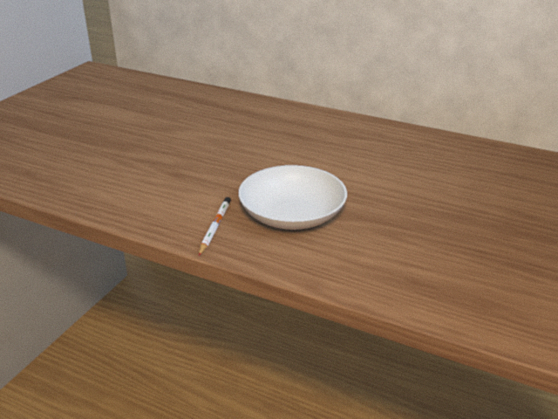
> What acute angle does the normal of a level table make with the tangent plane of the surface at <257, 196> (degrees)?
53
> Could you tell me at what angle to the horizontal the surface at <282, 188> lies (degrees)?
33
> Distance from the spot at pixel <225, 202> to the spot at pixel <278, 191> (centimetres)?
8.7
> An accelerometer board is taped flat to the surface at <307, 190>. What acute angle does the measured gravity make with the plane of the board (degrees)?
58
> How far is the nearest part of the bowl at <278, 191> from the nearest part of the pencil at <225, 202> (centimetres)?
3.0
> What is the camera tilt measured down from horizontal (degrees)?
33
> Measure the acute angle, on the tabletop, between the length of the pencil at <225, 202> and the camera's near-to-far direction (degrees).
12
